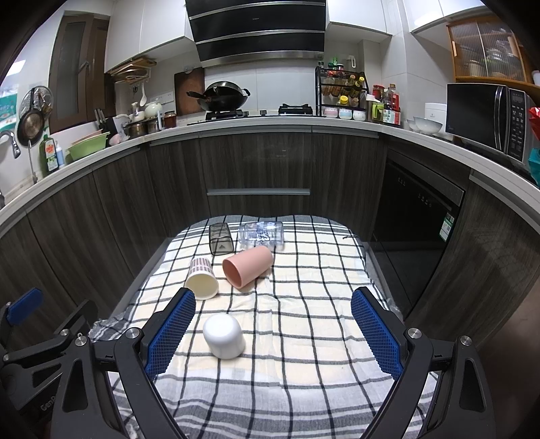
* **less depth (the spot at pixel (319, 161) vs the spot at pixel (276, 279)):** the spot at pixel (276, 279)
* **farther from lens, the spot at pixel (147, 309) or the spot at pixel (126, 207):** the spot at pixel (126, 207)
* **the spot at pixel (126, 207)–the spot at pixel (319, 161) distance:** 107.9 centimetres
